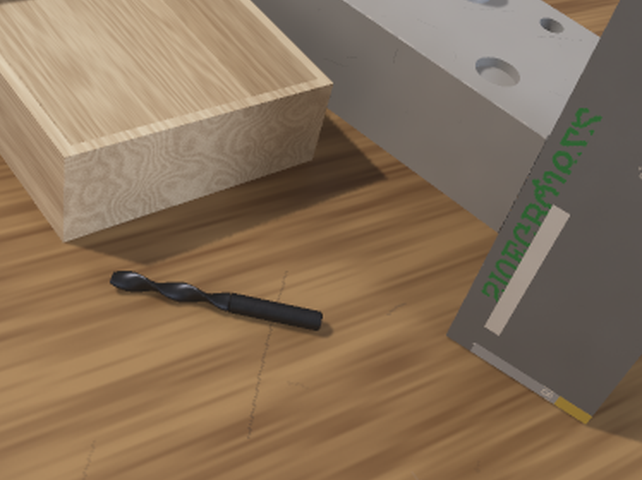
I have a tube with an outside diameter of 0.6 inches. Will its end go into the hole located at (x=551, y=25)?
No.

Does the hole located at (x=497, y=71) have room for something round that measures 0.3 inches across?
Yes.

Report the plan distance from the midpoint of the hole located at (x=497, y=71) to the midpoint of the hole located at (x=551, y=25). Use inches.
1.7 inches.

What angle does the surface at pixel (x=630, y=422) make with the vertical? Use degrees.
90 deg.

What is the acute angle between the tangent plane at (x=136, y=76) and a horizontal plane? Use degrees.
0 deg.

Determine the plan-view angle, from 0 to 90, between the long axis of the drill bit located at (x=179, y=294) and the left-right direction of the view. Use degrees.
5 deg.

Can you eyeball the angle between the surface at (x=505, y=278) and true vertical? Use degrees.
0 deg.

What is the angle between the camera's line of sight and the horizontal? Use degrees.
44 deg.

